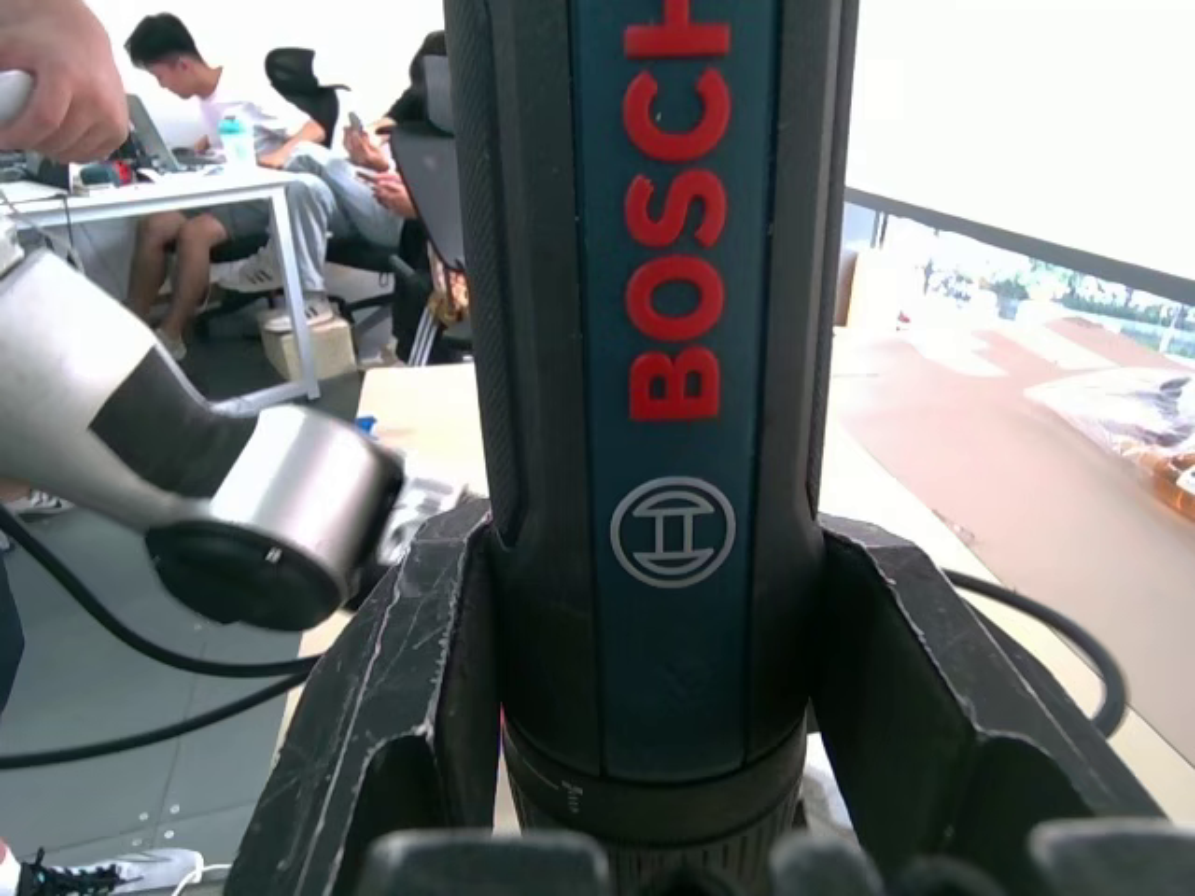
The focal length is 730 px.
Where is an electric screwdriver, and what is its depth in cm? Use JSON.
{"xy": [654, 144], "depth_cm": 5.8}
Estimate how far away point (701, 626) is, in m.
0.072
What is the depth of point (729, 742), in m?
0.078
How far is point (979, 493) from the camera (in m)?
0.507
